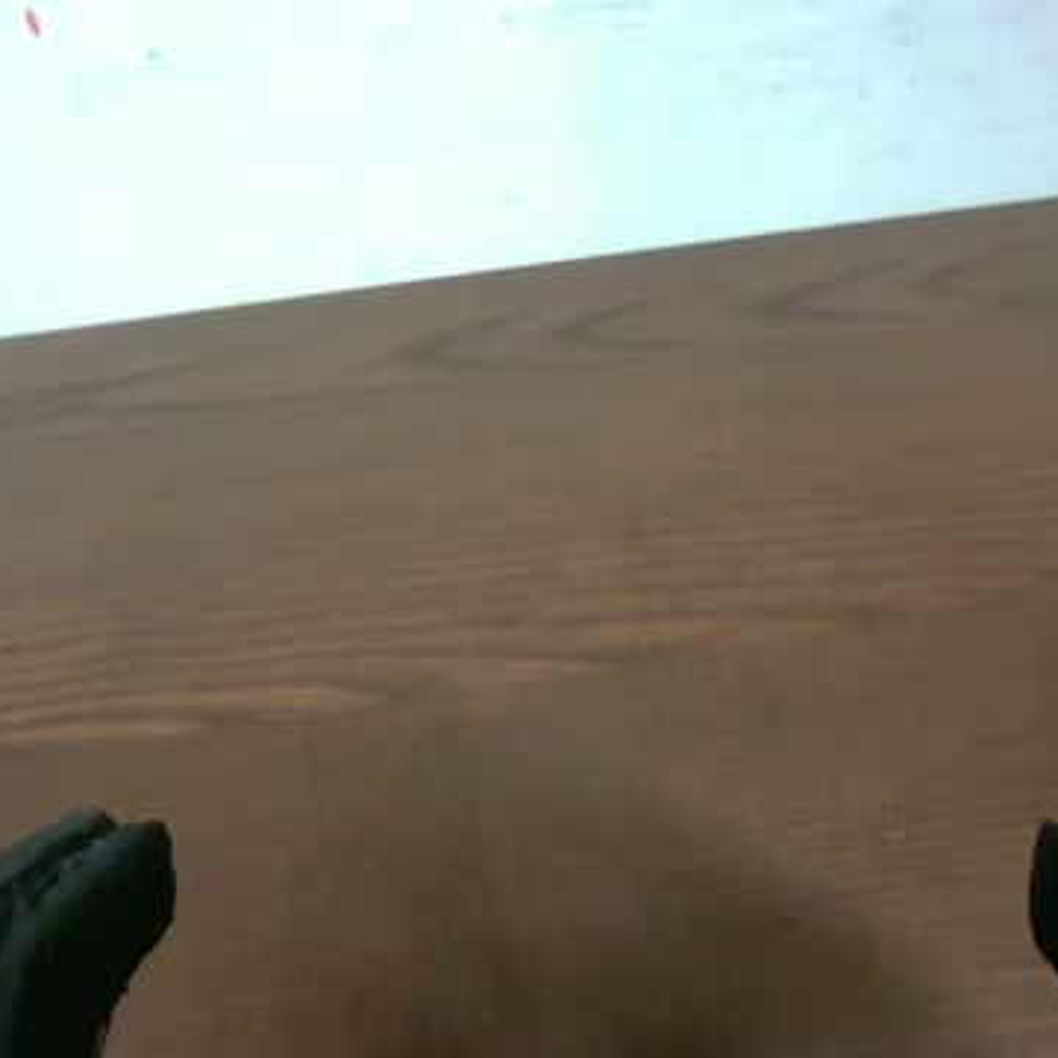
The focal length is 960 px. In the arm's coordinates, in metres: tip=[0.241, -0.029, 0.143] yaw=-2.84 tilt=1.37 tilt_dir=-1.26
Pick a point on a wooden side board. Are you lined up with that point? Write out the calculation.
Wooden side board: pixel (603, 601)
Going straight down, the gripper lands: below the picture
Gap right in the picture ≈ -0.012 m
Gap up in the picture ≈ 0.214 m
Picture right, in the arm's axes = (cos(yaw), sin(yaw)) = (cos(-2.84), sin(-2.84)) = (-0.955, -0.297)
Picture up, in the arm's axes = (-sin(yaw), cos(yaw)) = (0.297, -0.955)
Move = gap right · picture right + gap up · picture up = -0.012 · (-0.955, -0.297) + 0.214 · (0.297, -0.955) = (0.075, -0.201) m
Target = tip + move = (0.241, -0.029) + (0.075, -0.201) = (0.316, -0.230) m
Distance to move = √(0.075² + (-0.201)²) = 0.215 m
Lined up (within 0.02 m)? 0.215 ≥ 0.02, so no
